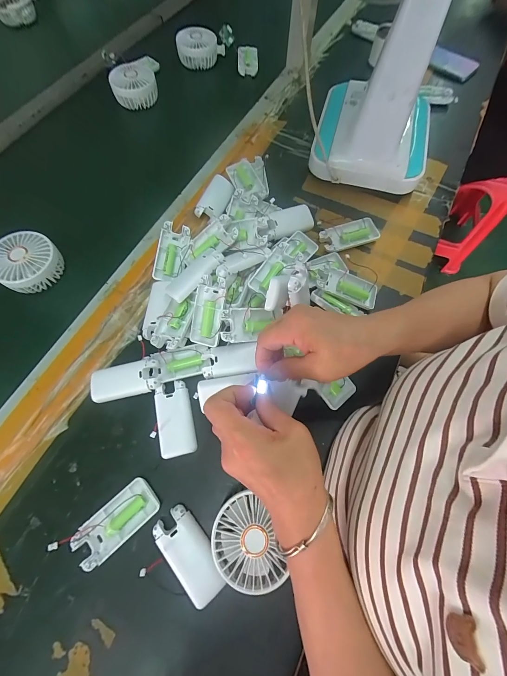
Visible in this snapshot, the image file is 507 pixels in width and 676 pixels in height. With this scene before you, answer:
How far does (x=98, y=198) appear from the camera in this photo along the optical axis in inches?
36.67

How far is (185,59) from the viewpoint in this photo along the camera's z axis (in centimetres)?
63.4

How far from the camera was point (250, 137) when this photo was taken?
56.0 cm

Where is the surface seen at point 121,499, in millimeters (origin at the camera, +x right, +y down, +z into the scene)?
(-153, 187, 324)

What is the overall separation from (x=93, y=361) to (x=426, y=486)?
402mm

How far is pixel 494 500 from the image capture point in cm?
14.6

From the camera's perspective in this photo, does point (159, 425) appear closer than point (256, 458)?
No

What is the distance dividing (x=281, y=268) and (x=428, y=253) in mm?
258

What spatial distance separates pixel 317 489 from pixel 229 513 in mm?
131

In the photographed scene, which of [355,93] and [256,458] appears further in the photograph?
[355,93]

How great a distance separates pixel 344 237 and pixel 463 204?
4.597ft

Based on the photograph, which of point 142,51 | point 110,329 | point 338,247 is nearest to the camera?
point 110,329

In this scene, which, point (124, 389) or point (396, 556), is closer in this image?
point (396, 556)

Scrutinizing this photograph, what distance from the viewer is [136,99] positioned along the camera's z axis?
0.56 m

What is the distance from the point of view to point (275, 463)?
202 millimetres

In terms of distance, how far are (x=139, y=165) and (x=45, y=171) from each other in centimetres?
27.0

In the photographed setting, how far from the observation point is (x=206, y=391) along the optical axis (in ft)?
1.16

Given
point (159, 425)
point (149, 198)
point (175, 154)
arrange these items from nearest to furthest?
point (159, 425), point (175, 154), point (149, 198)

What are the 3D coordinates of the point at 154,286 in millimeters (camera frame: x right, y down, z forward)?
(-154, -79, 433)

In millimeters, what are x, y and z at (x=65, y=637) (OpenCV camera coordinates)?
(-194, 309, 288)

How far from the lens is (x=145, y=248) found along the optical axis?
0.45 meters

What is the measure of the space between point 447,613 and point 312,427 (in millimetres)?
227

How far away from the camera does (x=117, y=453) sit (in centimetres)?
35.4
